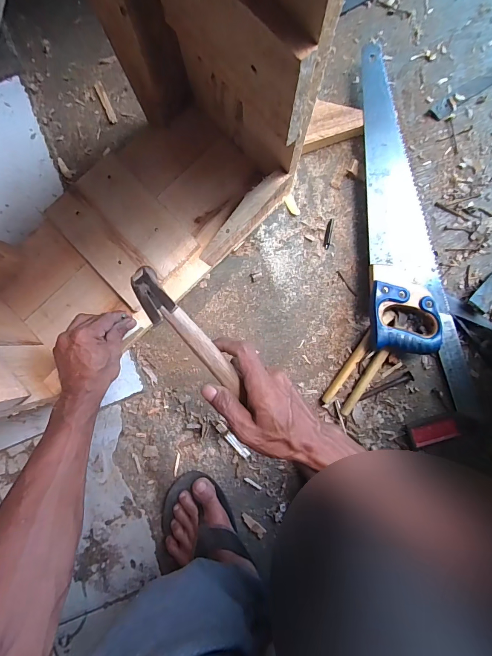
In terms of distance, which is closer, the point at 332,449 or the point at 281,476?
the point at 332,449

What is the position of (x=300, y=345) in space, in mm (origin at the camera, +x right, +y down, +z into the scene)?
(91, 29, 554)

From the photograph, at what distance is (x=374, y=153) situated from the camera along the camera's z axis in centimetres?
52.2

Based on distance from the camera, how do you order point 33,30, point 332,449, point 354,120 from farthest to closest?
point 33,30
point 354,120
point 332,449

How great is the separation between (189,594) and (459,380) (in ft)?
1.565

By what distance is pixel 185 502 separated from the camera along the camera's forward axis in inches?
21.01

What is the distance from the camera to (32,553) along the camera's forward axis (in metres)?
0.285

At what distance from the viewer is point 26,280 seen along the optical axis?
1.799 feet

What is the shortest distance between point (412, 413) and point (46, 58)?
87.6 centimetres

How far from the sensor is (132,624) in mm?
267

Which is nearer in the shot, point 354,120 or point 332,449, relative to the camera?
point 332,449

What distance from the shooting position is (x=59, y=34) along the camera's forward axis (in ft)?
1.962

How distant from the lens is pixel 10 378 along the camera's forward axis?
0.383m

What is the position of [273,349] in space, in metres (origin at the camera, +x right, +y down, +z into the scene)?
(0.047, 0.035, 0.559)

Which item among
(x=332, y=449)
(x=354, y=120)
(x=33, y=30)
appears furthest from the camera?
(x=33, y=30)

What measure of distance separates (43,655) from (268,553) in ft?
1.220

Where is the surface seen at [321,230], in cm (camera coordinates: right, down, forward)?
(12.4, -16.2, 55.4)

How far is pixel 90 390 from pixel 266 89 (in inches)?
15.17

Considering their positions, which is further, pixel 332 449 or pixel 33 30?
pixel 33 30

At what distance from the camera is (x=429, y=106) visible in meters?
0.547

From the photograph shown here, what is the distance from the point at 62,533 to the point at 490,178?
29.26 inches

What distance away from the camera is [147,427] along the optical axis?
56.6 cm

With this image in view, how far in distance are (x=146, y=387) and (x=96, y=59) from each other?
0.575 metres
